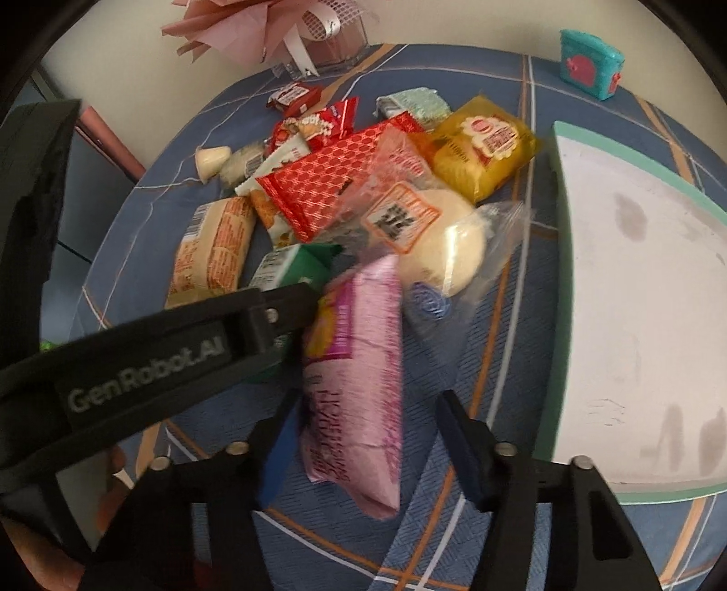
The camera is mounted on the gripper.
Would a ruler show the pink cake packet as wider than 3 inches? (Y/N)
N.
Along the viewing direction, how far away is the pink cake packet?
Around 4 inches.
